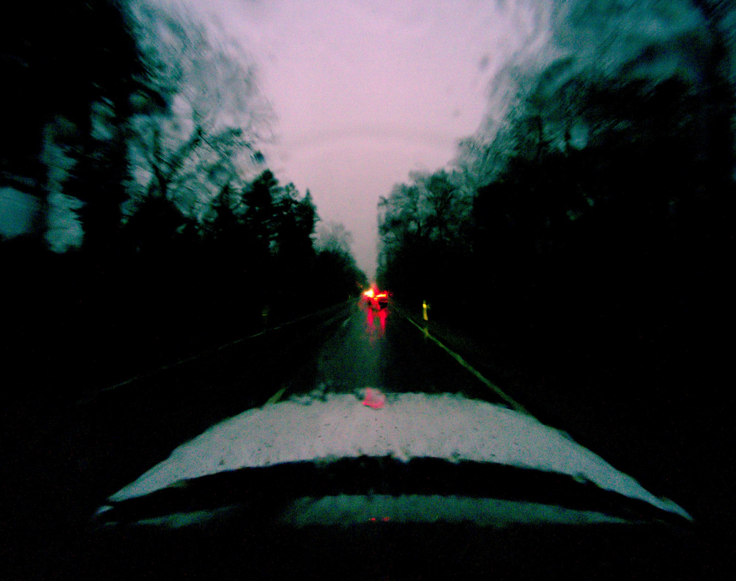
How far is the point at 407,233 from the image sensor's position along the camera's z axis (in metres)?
40.9

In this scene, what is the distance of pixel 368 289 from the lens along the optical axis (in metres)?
27.8

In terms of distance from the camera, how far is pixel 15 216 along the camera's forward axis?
10.3m

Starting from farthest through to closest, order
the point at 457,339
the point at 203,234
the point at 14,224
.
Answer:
the point at 203,234 > the point at 14,224 > the point at 457,339

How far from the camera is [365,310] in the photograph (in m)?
27.7

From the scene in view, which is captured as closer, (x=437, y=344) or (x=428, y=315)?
(x=437, y=344)

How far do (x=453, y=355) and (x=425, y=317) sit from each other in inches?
308

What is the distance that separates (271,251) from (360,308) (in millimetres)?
14696

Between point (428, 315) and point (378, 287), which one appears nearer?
point (428, 315)

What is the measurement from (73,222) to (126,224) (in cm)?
534

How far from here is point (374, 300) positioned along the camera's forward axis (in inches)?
1092

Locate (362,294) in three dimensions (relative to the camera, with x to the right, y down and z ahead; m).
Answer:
(-1.11, 0.51, 27.58)

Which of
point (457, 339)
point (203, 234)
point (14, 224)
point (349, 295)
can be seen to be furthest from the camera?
point (349, 295)

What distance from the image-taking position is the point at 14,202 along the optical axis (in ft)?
33.5

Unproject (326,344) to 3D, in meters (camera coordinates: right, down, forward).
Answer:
(-1.34, 1.57, 7.85)

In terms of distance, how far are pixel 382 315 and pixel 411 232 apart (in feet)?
58.5

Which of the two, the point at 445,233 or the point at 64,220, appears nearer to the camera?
the point at 64,220

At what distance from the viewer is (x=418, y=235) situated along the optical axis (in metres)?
39.3

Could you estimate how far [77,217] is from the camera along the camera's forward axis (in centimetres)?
1083

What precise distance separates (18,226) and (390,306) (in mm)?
23518

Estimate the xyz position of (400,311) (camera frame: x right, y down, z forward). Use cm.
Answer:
(206, 168, 2062)

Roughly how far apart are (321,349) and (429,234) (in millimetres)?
33755

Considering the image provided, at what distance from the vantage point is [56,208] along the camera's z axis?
10.5m
